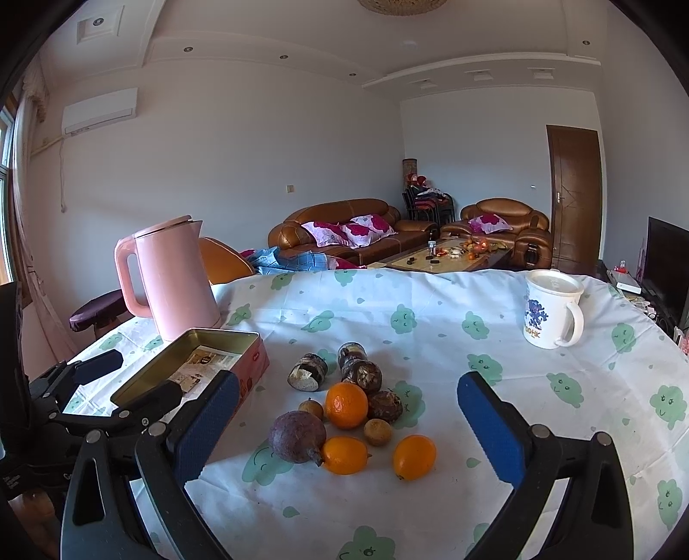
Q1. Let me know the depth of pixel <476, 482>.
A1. 6.4in

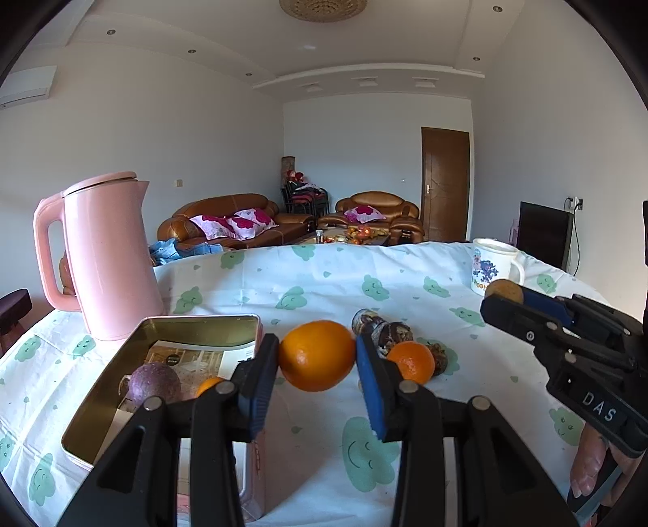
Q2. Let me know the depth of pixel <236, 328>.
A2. 10.3in

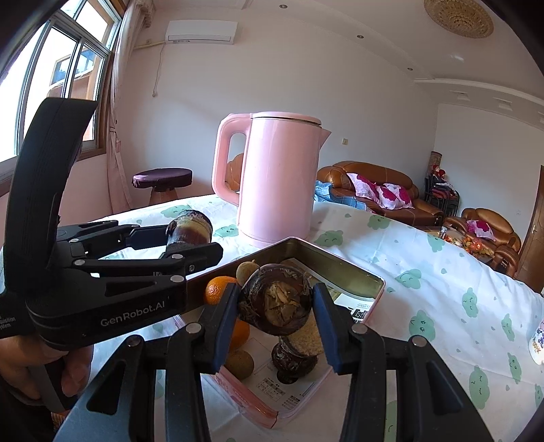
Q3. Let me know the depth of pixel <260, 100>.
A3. 82.4in

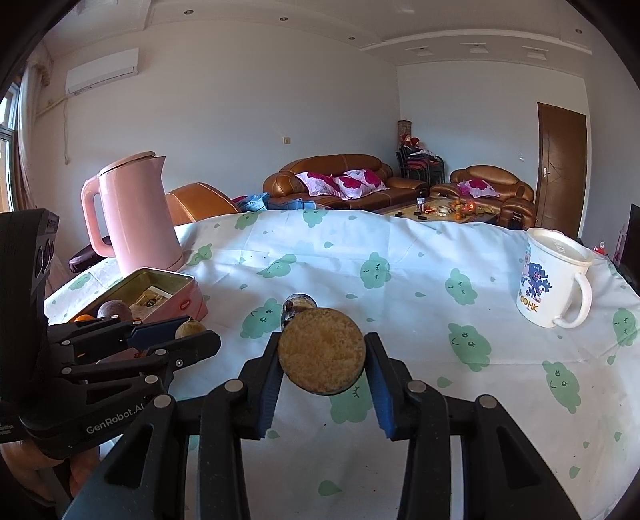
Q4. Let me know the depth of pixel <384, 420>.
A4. 2.8in

